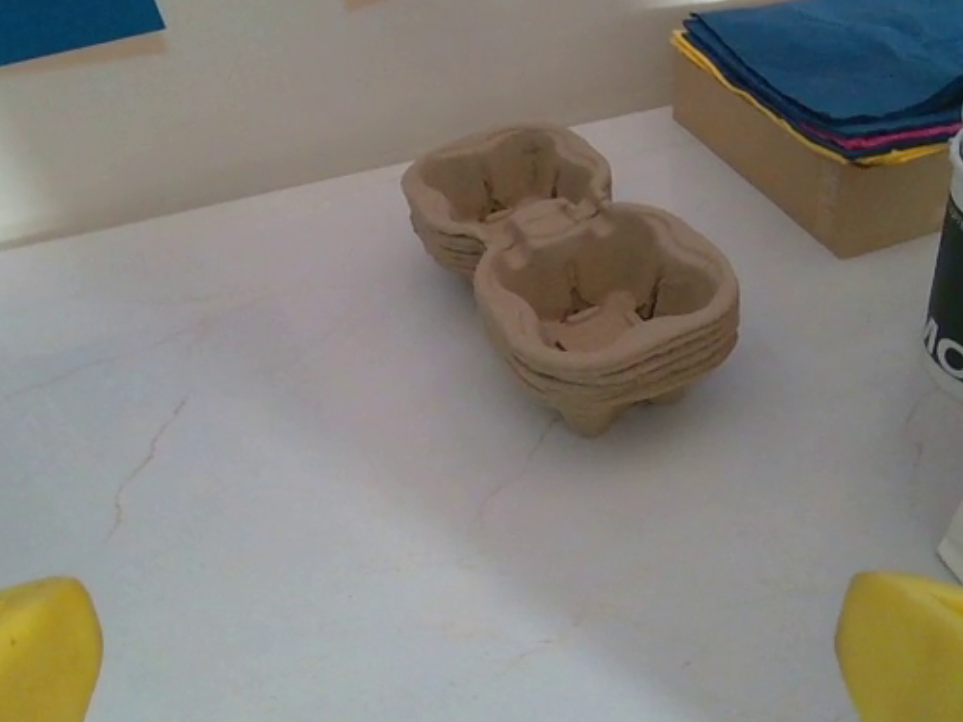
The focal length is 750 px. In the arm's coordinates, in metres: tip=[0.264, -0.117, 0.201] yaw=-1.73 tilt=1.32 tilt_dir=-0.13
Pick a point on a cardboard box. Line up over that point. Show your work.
Cardboard box: pixel (860, 210)
Where the gripper would land: below the picture
Error right in the picture ≈ 0.197 m
Error up in the picture ≈ 0.298 m
Picture right, in the arm's axes = (cos(yaw), sin(yaw)) = (cos(-1.73), sin(-1.73)) = (-0.159, -0.987)
Picture up, in the arm's axes = (-sin(yaw), cos(yaw)) = (0.987, -0.159)
Move = error right · picture right + error up · picture up = 0.197 · (-0.159, -0.987) + 0.298 · (0.987, -0.159) = (0.263, -0.242) m
New position = tip + move = (0.264, -0.117) + (0.263, -0.242) = (0.527, -0.359) m
Length of the move = √(0.263² + (-0.242)²) = 0.357 m
Lined up before moving (within 0.02 m)? 0.357 ≥ 0.02, so no
